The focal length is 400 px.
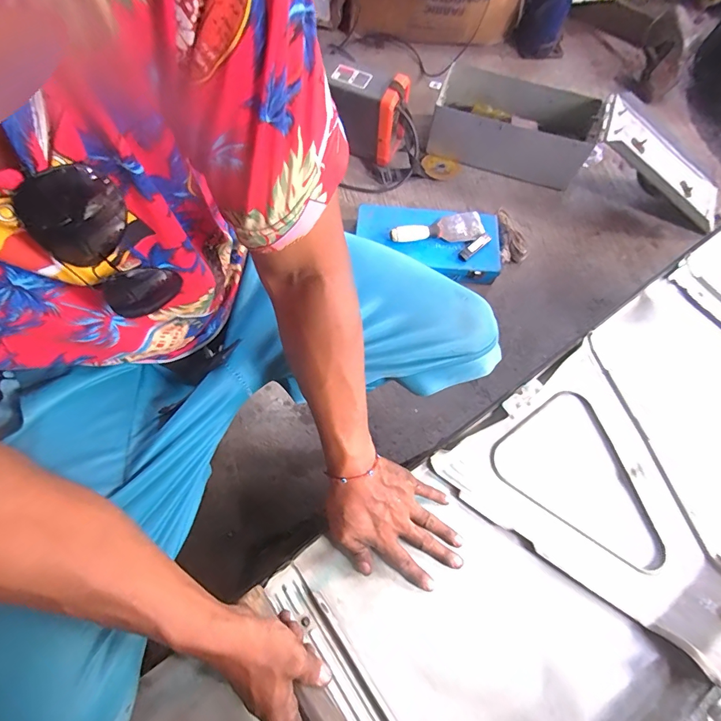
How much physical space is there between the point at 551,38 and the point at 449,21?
286 millimetres

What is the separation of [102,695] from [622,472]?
646 mm

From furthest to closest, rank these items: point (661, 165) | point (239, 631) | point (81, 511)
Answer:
point (661, 165) > point (239, 631) > point (81, 511)

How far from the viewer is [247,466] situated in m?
0.710

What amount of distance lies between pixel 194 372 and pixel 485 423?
0.402 metres

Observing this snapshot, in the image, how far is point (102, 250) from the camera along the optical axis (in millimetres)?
286

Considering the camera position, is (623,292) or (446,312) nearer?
(446,312)

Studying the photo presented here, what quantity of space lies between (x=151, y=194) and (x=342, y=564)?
17.71 inches

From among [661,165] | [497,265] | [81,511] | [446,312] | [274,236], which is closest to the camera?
[274,236]

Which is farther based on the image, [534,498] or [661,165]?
[661,165]

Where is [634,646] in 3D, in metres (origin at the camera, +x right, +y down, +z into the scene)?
(0.336, 0.351, 0.492)

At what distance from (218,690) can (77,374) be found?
0.388 meters

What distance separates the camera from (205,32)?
0.187m

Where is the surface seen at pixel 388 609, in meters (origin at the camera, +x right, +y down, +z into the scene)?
(0.034, 0.301, 0.484)

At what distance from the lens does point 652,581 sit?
0.520 metres

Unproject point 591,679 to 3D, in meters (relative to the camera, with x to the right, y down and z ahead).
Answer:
(0.275, 0.380, 0.479)

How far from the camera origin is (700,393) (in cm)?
62.2

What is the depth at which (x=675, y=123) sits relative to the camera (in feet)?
3.369

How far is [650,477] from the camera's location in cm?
56.4

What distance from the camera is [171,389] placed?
0.472 metres

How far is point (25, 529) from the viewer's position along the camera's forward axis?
293 mm

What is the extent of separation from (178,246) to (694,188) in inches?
46.66

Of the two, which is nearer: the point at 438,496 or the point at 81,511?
the point at 81,511
